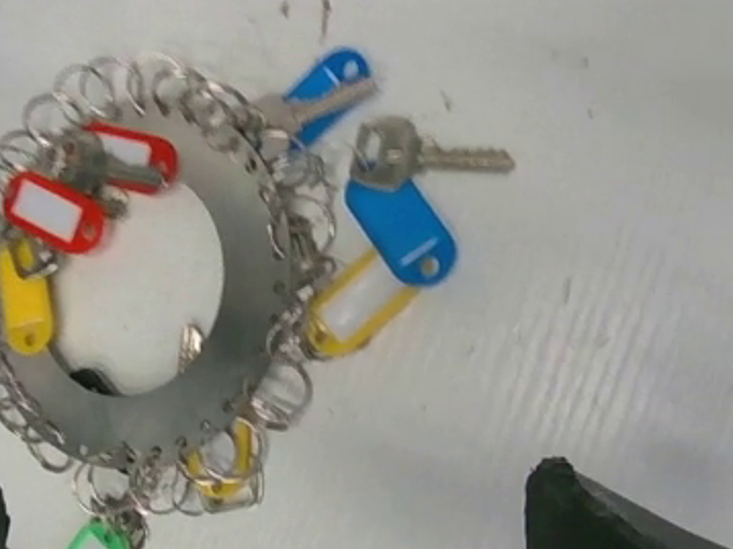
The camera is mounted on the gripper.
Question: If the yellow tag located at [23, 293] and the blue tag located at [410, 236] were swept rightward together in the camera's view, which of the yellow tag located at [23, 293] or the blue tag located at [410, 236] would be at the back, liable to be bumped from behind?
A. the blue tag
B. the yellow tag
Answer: B

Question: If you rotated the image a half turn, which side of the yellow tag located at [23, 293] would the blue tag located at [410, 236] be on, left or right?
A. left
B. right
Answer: A

